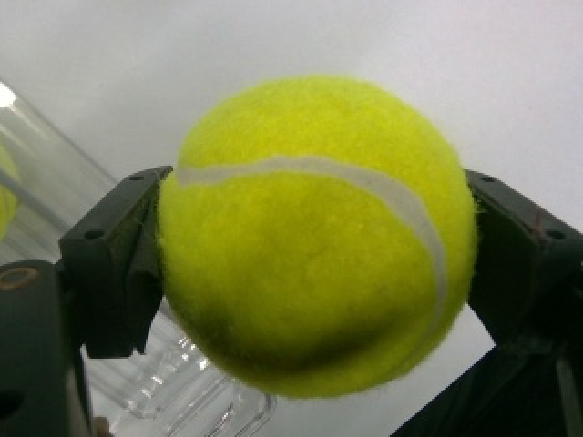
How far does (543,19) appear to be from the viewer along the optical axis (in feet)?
0.644

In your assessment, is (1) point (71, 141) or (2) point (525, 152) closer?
(1) point (71, 141)

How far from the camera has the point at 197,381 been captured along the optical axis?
218 millimetres

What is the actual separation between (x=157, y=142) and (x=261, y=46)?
0.066 meters

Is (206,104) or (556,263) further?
(206,104)

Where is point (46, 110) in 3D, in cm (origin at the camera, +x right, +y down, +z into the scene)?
(-11.1, -4.9, 17.6)

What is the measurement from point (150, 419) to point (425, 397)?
0.162 meters

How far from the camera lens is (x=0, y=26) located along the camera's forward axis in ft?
0.545

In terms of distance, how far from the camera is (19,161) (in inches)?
7.02

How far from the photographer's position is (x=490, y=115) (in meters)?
0.205

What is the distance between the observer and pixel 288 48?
0.604 feet

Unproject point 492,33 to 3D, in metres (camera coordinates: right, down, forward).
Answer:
(0.099, -0.091, 0.195)

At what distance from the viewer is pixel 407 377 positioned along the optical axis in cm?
23.5

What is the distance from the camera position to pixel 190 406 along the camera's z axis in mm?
221

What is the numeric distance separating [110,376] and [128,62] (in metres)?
0.160

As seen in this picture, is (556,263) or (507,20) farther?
(507,20)

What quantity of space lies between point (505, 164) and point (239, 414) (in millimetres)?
203
